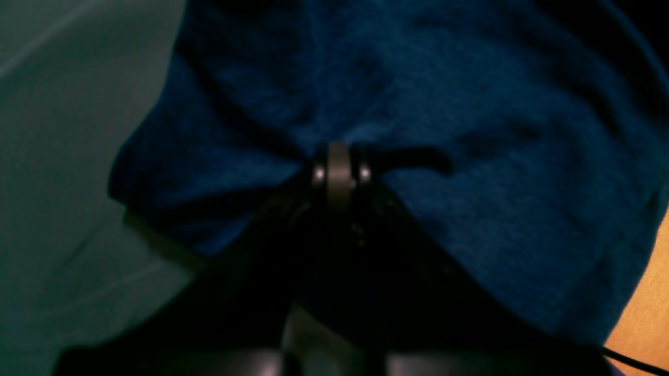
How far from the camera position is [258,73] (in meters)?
0.127

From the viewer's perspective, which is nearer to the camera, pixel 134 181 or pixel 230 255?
pixel 230 255

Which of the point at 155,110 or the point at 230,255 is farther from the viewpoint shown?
the point at 155,110

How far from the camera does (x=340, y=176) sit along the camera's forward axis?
96 mm

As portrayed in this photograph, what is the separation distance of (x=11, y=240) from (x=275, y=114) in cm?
15.5

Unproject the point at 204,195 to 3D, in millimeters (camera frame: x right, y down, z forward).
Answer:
(-61, 2, 127)

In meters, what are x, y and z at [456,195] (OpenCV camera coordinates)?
(0.049, 0.002, 0.119)

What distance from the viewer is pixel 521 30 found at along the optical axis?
11.9 cm

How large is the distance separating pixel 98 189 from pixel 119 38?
0.242 ft

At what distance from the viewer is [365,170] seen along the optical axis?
97 millimetres

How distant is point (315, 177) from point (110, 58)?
0.409 feet

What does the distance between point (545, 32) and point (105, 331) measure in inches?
9.83

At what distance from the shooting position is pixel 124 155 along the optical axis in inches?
5.22

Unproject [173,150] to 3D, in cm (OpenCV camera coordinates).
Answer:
(-7.6, -1.9, 13.0)

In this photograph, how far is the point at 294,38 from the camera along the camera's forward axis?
0.126 m

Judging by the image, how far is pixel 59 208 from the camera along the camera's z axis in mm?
141

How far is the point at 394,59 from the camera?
0.121m

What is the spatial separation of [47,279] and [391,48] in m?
0.204

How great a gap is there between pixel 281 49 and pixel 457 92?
79mm

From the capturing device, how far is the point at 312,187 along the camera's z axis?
0.303ft
